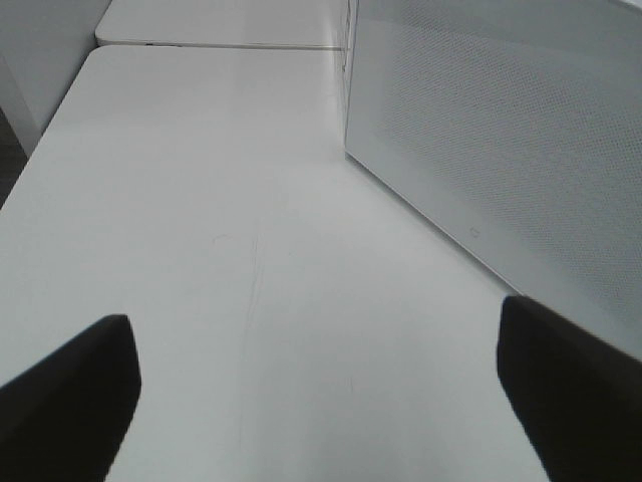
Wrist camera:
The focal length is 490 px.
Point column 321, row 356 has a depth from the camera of 39 cm.
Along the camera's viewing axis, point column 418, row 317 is 41 cm out.
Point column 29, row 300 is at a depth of 41 cm.
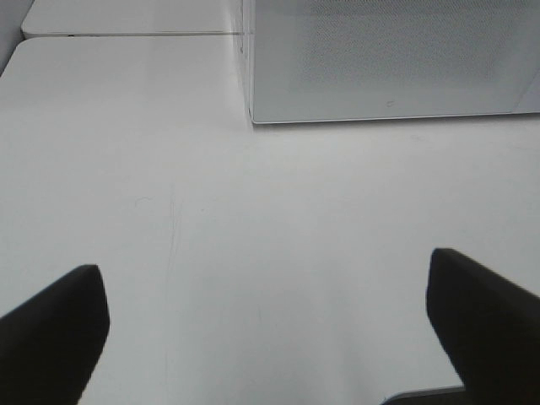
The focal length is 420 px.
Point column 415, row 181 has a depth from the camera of 49 cm.
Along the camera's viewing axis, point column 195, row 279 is 39 cm out.
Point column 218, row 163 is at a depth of 49 cm.
